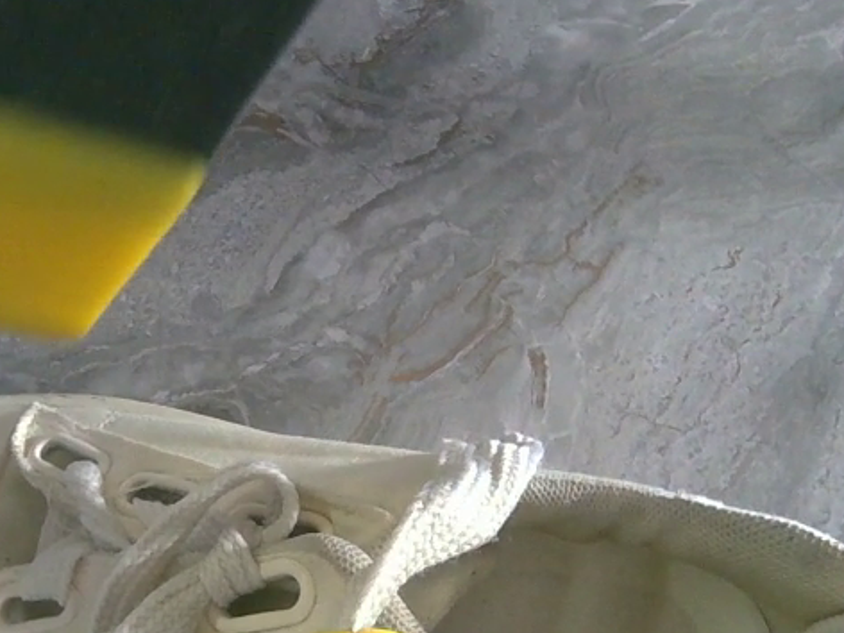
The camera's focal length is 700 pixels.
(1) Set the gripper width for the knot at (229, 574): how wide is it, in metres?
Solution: The true width of the knot at (229, 574) is 0.011 metres.
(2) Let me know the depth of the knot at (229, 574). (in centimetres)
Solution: The distance from the camera to the knot at (229, 574) is 12.9 centimetres.
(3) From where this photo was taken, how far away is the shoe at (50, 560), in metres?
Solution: From the viewpoint of this photo, the shoe at (50, 560) is 0.159 metres away.
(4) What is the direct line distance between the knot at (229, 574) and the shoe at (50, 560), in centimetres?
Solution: The Euclidean distance from the knot at (229, 574) to the shoe at (50, 560) measures 5.4 centimetres.
